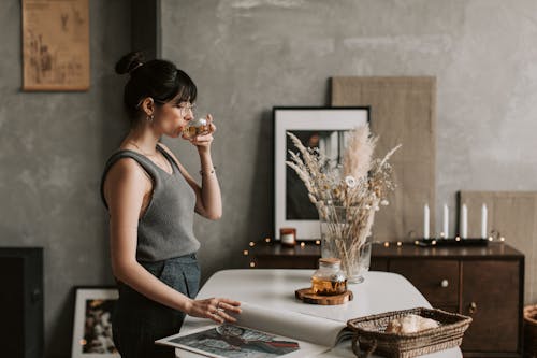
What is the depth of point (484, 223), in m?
3.811
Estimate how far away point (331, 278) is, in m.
2.021
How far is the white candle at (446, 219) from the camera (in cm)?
383.3
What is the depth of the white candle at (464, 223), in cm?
386.5
